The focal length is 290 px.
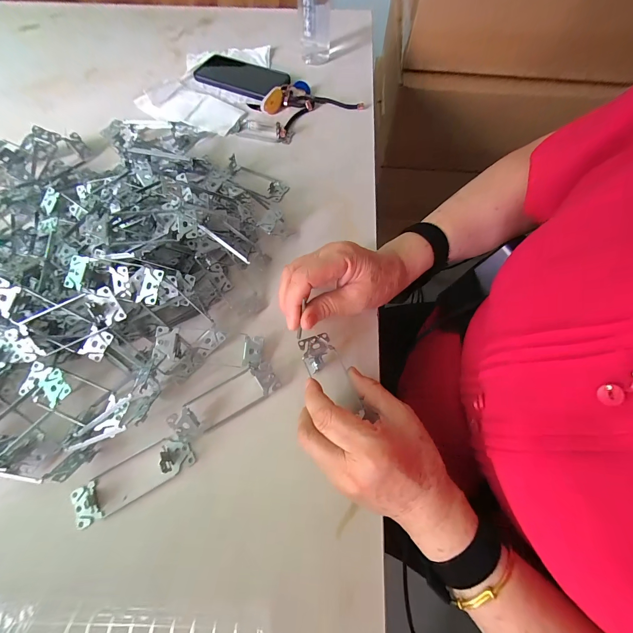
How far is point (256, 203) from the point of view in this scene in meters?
0.390

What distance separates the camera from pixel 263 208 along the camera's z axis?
1.288 ft

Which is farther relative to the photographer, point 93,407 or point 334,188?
point 334,188

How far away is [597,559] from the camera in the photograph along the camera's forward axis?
0.161 m

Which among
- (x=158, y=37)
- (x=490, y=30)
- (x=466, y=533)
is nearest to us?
(x=466, y=533)

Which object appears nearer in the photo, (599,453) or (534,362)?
(599,453)

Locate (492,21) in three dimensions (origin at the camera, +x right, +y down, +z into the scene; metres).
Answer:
(0.379, -0.633, 0.628)

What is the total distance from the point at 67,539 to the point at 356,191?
0.485m

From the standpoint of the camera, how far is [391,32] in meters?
0.782

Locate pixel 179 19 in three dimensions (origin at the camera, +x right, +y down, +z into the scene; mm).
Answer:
(-285, -621, 611)

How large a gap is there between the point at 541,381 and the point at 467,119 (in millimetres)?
784

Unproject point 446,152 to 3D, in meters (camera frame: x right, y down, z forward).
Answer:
(0.359, -0.452, 0.805)

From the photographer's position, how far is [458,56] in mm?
686

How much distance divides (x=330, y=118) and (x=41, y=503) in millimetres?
598

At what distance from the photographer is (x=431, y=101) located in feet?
2.235

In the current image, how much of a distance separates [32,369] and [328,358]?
11.17 inches

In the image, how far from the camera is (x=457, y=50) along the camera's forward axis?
2.209 ft

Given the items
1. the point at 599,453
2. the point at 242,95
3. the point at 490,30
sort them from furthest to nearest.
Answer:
the point at 490,30
the point at 242,95
the point at 599,453

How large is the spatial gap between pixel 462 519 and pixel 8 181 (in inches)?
24.98

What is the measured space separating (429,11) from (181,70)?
19.88 inches

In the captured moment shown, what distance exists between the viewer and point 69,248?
306mm

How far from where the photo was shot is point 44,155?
1.388ft

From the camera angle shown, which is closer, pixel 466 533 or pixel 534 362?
pixel 534 362
